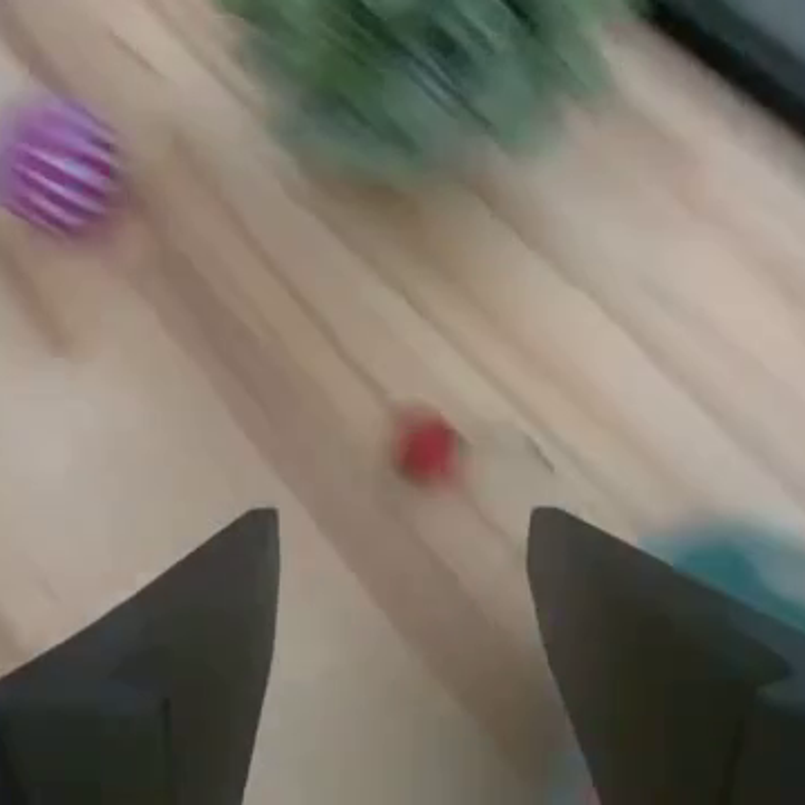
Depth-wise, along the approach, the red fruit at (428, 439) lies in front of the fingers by 16 centimeters.
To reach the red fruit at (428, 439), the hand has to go right.
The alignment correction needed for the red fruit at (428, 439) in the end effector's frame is 2 centimeters right and 5 centimeters down.
